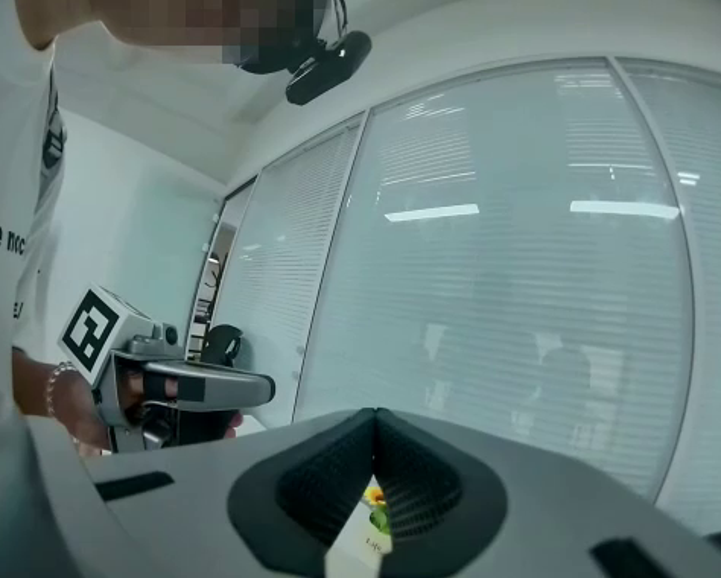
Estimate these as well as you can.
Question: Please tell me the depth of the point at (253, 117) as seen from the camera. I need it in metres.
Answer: Approximately 2.234 metres

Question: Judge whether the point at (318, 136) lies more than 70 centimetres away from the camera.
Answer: Yes

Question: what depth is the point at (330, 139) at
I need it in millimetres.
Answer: Approximately 1113 millimetres

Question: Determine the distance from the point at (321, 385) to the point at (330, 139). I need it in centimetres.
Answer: Approximately 118.5 centimetres

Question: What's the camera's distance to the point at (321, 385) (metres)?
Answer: Approximately 0.748 metres

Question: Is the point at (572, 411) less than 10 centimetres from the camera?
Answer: No

